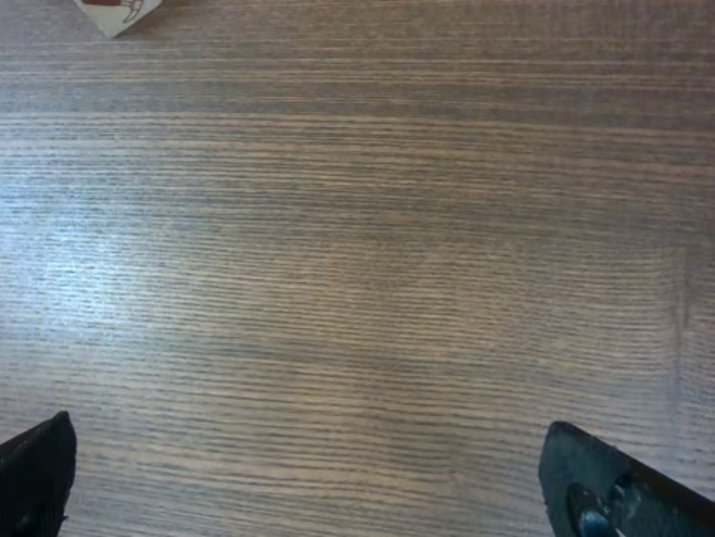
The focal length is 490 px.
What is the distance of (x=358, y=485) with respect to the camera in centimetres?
18.4

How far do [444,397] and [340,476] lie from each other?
0.163ft

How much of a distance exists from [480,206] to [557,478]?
118 millimetres

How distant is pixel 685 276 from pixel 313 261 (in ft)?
0.45

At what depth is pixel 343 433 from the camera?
0.19 metres

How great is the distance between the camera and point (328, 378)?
7.40 inches

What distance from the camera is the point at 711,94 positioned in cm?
19.5

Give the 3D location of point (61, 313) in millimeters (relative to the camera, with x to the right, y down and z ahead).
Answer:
(-125, 19, 192)

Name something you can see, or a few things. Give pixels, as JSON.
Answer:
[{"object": "lone cube", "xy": [121, 14]}]

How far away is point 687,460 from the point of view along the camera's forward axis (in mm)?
183

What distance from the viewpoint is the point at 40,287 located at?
0.634ft

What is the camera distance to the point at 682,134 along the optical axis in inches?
7.65

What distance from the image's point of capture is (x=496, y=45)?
0.20 meters

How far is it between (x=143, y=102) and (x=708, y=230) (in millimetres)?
229

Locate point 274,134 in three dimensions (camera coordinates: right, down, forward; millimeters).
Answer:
(-34, -55, 197)
